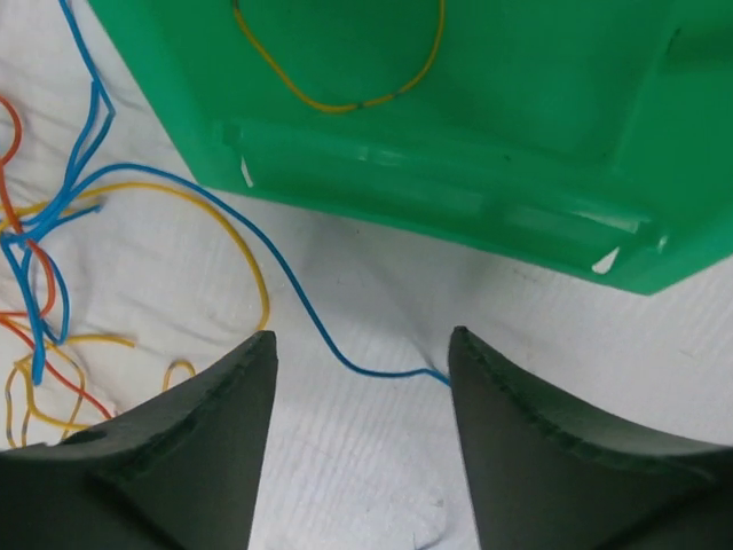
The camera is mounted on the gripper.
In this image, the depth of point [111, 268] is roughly 174 millimeters.
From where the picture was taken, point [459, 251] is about 157 millimeters away.
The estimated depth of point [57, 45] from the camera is 149 millimeters.
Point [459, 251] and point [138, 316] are 118 millimeters apart.
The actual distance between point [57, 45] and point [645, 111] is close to 171 millimeters.
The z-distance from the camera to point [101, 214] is 167 millimeters.
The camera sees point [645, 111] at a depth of 127 millimeters.
